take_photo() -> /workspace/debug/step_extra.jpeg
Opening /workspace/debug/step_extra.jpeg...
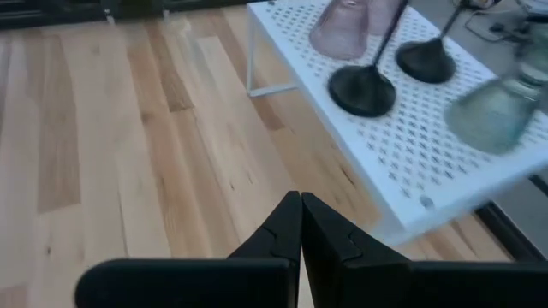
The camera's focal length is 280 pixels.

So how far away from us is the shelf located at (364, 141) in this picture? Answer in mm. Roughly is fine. 245
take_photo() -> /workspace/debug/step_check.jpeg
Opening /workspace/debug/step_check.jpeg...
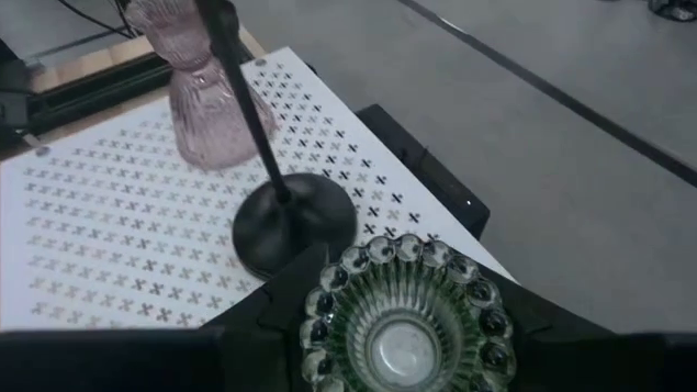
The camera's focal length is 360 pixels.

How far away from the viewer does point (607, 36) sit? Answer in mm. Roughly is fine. 2040
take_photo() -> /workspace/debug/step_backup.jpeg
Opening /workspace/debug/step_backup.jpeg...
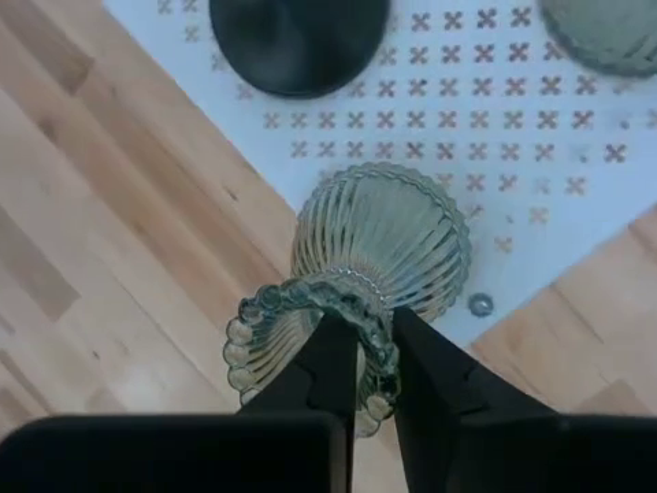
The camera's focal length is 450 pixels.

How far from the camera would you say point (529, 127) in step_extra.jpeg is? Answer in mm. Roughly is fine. 280
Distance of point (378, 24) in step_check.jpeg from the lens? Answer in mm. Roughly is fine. 2313
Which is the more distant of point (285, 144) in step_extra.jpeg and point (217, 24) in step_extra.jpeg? point (217, 24) in step_extra.jpeg
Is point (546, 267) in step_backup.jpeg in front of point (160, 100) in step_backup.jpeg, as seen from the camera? yes
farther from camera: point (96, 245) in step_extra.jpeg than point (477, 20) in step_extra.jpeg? no
